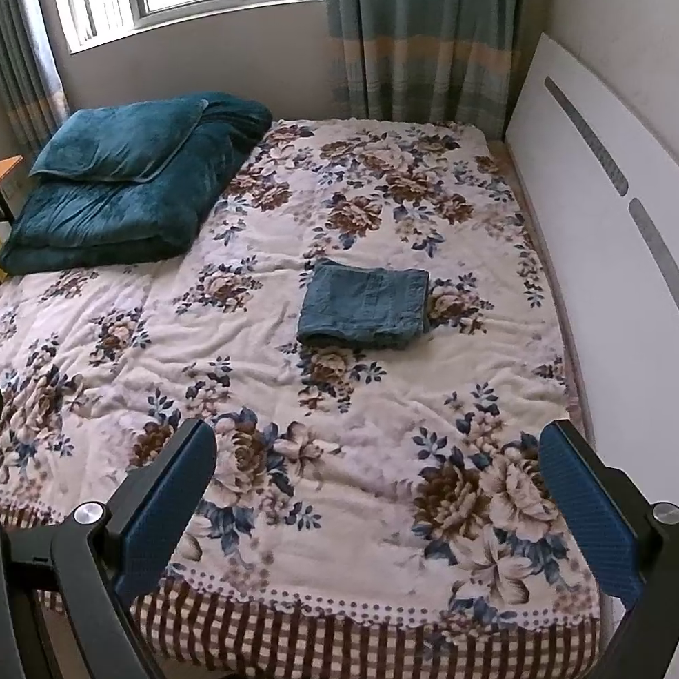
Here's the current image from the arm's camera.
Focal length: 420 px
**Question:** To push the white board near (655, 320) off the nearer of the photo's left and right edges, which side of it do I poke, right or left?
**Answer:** left

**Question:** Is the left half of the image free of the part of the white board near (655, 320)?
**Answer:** yes

